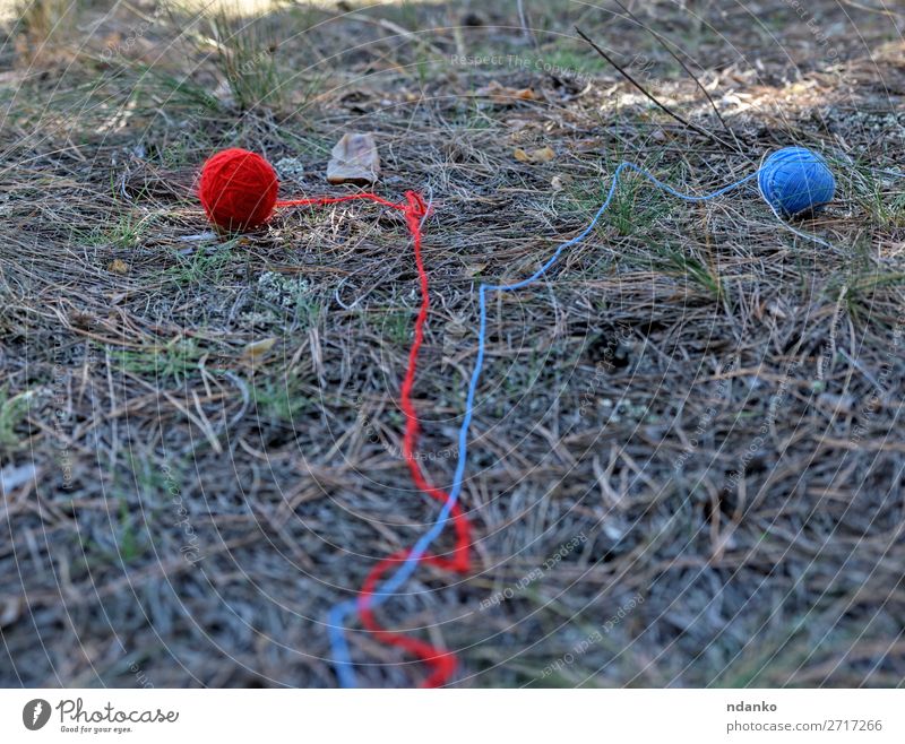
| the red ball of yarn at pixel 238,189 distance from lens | 130.4 cm |
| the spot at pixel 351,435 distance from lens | 110.2 cm |
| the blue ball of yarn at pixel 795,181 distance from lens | 128.7 cm |
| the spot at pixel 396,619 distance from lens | 98.9 cm |
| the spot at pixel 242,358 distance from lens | 116.5 cm |
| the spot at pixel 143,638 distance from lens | 96.6 cm |
